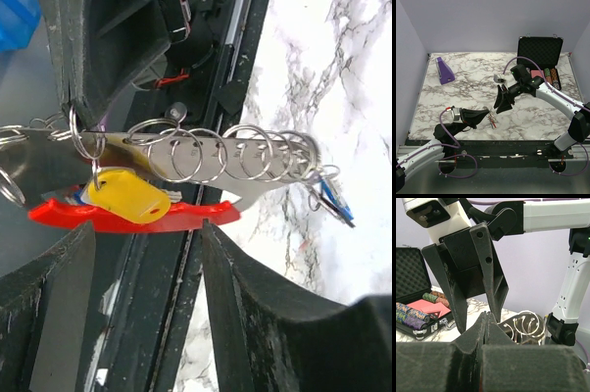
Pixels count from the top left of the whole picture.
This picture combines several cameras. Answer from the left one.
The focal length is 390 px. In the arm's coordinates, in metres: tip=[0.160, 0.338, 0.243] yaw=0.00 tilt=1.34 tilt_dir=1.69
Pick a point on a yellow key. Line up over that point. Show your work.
Yellow key: pixel (126, 195)
Going straight down, the gripper lands at: (282, 303)
Error right in the image ≈ -0.006 m
Error up in the image ≈ 0.014 m
Image right, in the arm's axes = (cos(yaw), sin(yaw)) = (cos(0.00), sin(0.00)) = (1.000, 0.000)
Image up, in the arm's axes = (-sin(yaw), cos(yaw)) = (0.000, 1.000)
Move = error right × image right + error up × image up = -0.006 × (1.000, 0.000) + 0.014 × (0.000, 1.000) = (-0.006, 0.014) m
New position = tip + move = (0.160, 0.338) + (-0.006, 0.014) = (0.154, 0.352) m
Length of the move = √((-0.006)² + 0.014²) = 0.015 m
Lined up before the move (within 0.02 m)? 0.015 < 0.02, so yes
